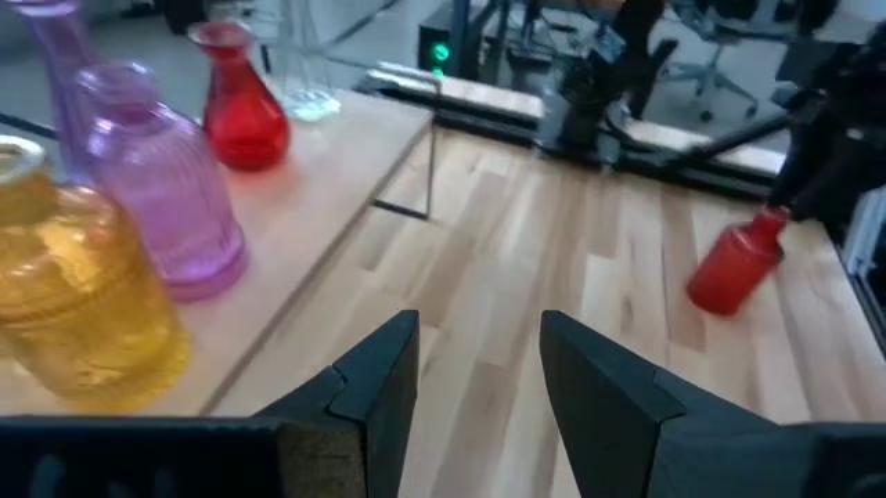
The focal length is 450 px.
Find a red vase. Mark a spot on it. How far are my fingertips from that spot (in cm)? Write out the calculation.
Where the fingertips would meet: pixel (487, 331), depth ≈ 11.0 cm
Red vase: pixel (745, 255), depth ≈ 44.6 cm
Ahead = object depth - fingertip depth = 44.6 - 11.0 = 33.6 cm
Right of the fingertips ≈ 29.0 cm
Down from the fingertips ≈ -1.7 cm
Total distance = sqrt(ahead^2 + right^2 + down^2) = sqrt(33.6^2 + 29.0^2 + (-1.7)^2) = 44.4 cm
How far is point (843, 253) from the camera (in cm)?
58.1
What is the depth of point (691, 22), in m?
2.74
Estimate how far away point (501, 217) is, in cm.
58.3
